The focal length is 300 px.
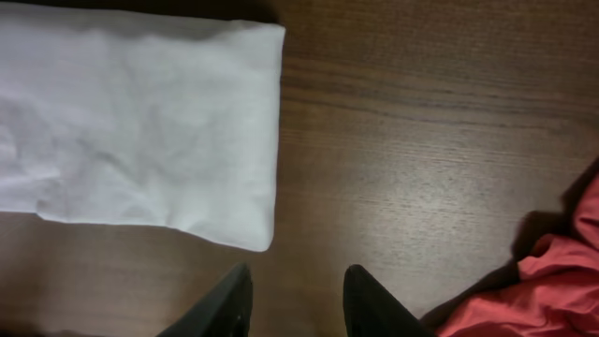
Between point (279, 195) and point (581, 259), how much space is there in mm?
236

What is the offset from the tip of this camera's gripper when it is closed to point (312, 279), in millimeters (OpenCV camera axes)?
(15, 71, 192)

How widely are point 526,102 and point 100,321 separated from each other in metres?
0.453

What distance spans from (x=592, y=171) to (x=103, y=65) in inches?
13.72

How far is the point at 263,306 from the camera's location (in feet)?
1.018

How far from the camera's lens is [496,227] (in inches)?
9.70

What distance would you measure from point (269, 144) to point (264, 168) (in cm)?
1.9

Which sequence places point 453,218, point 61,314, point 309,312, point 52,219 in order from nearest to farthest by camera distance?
point 453,218, point 52,219, point 309,312, point 61,314

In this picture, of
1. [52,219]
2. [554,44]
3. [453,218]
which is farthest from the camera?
[52,219]

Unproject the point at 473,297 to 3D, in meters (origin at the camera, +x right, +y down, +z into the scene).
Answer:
(0.165, 0.121, 0.281)

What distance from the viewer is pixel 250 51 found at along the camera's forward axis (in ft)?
0.586

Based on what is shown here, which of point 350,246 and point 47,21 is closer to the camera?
point 47,21

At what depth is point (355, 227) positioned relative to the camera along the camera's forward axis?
253 mm

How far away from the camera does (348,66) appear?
0.191 meters

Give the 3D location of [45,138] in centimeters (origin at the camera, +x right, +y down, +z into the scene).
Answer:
(-19.0, -2.2, 22.7)

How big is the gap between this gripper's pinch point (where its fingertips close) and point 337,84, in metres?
0.137

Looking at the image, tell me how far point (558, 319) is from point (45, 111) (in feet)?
1.452

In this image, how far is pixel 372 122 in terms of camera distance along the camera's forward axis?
8.17 inches

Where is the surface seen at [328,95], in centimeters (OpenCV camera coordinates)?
(2.1, -4.7, 20.0)

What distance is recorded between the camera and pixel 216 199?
0.766 feet

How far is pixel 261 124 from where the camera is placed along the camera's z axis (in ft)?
0.659

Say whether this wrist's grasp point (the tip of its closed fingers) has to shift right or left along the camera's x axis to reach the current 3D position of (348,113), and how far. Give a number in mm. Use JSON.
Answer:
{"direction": "right", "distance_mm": 35}

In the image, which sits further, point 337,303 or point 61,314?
point 61,314

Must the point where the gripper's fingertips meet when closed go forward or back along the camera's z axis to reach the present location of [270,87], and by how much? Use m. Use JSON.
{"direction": "forward", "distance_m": 0.094}

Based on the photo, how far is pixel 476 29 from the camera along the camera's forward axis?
176mm

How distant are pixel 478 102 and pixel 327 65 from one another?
0.102 meters

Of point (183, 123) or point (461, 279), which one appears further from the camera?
point (461, 279)
